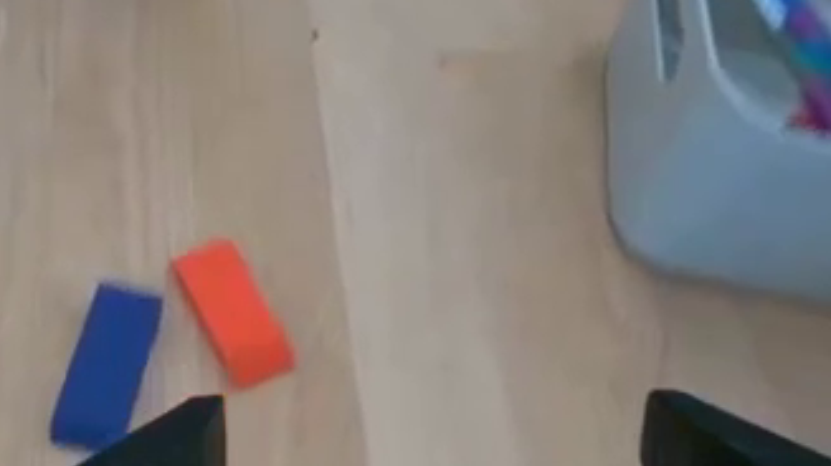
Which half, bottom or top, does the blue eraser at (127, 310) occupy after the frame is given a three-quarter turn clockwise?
bottom
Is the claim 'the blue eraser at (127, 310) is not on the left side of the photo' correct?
no
